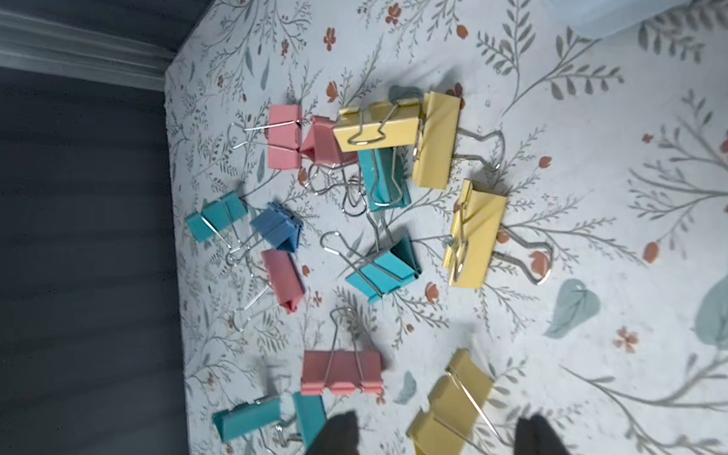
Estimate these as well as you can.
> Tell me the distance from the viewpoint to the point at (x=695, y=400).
6.0 in.
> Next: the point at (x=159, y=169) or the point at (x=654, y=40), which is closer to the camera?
The point at (x=654, y=40).
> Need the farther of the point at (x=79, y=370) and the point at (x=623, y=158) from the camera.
The point at (x=79, y=370).
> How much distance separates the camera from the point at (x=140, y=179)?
25.5 in.
